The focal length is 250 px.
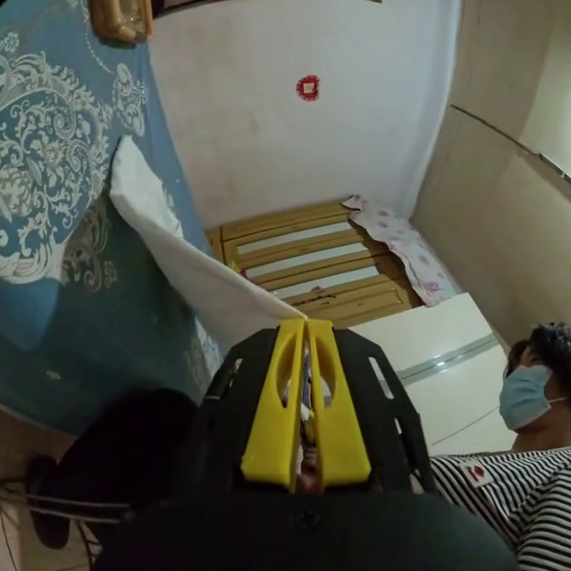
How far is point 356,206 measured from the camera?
427.4cm

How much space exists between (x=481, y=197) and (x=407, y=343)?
8.744 feet

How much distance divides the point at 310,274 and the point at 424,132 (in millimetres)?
3230

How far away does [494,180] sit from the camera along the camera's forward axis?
272.2 cm

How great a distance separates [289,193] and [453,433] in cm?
419.6

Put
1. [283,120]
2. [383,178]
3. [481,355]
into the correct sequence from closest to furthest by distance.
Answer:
[481,355] → [283,120] → [383,178]

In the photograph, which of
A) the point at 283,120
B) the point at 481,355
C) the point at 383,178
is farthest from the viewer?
the point at 383,178

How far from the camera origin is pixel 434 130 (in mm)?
3529

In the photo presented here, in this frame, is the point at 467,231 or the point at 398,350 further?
the point at 467,231

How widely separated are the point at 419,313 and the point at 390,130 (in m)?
2.967

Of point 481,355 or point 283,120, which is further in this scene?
point 283,120

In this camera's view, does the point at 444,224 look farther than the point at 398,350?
Yes

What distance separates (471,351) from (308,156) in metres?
3.613

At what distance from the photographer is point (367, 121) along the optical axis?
3.359 metres

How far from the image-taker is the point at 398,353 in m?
2.582

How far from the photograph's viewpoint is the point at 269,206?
14.255ft

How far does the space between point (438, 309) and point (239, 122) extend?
3642 millimetres

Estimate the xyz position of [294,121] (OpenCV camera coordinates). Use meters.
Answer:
(0.082, -2.361, 3.254)

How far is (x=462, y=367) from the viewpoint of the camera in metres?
2.346

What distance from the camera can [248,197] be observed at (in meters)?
4.107

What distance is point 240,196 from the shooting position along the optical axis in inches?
160.51

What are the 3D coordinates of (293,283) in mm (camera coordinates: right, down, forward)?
(111, -30, 3536)

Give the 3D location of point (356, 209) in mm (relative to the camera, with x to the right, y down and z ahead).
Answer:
(1229, -1371, 4266)
